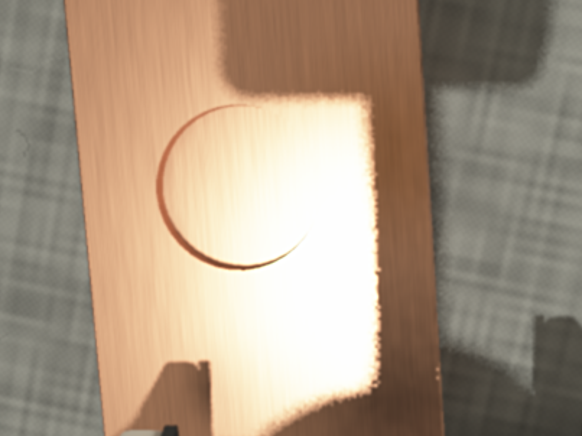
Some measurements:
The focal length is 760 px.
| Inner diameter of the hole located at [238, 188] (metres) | 0.031 |
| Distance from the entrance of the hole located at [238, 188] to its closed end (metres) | 0.004 |
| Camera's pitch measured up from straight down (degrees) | 9 |
